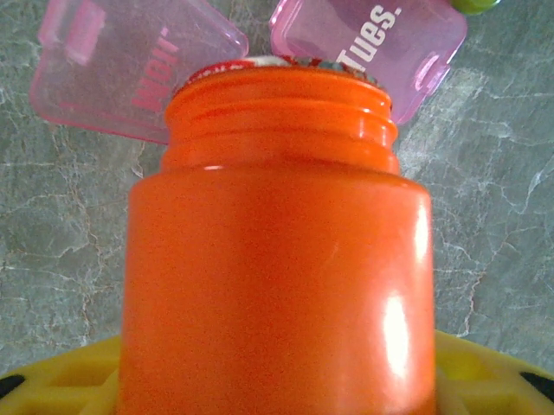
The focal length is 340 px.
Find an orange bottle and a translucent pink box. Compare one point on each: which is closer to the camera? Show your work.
Orange bottle: pixel (280, 276), depth ≈ 5.0 cm
Translucent pink box: pixel (402, 42), depth ≈ 7.6 cm
Depths: 5.0 < 7.6
Closer: orange bottle
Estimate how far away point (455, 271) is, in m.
0.122
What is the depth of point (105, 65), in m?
0.095
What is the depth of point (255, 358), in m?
0.049
